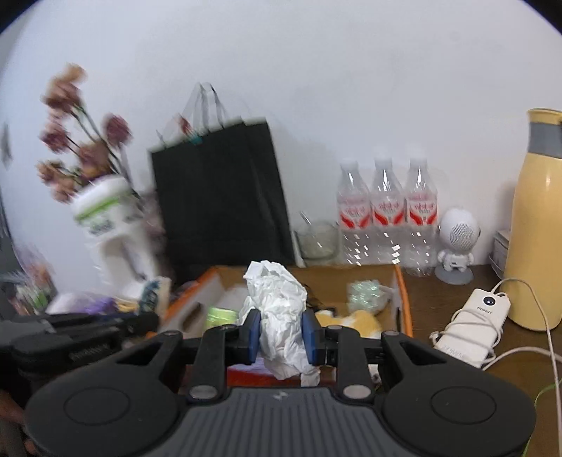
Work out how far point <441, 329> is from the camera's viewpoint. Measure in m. 0.319 m
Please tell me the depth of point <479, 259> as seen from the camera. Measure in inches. 17.3 in
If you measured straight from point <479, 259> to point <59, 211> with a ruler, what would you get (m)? 1.536 m
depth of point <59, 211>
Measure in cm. 87.9 cm
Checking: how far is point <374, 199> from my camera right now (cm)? 43.0 cm
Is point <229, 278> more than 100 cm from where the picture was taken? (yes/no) No
